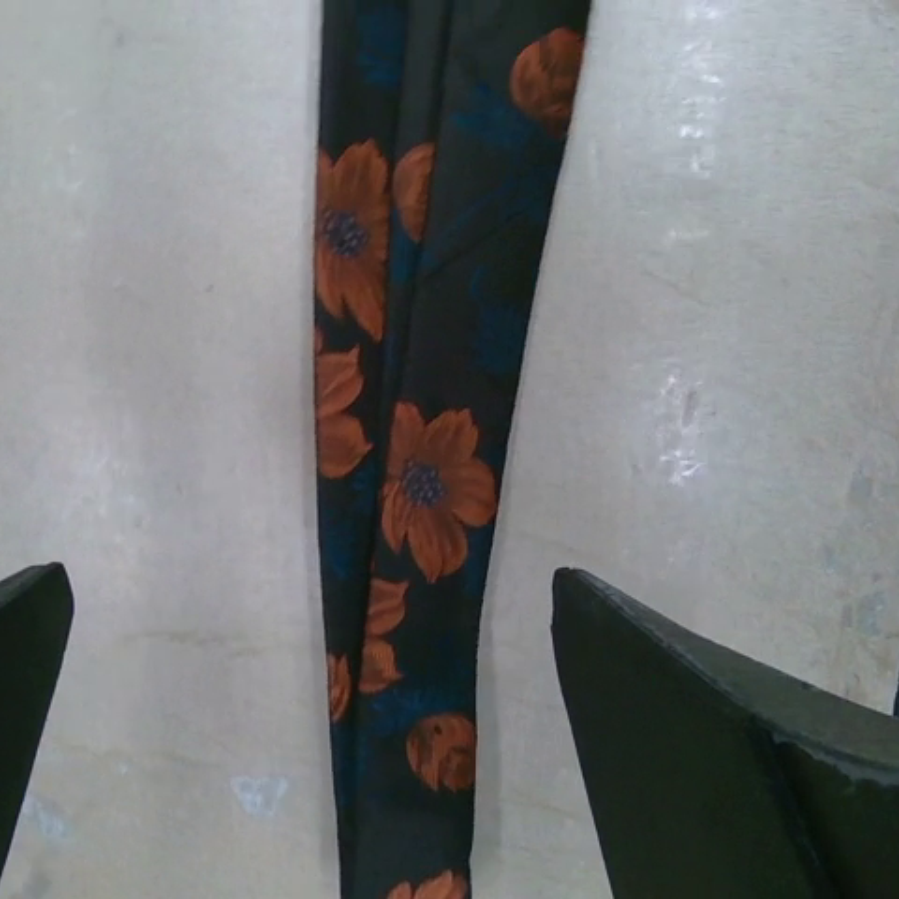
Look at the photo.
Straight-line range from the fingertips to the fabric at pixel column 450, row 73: 0.119m.
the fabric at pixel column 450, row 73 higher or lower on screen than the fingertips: Higher.
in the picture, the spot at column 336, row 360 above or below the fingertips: Above.
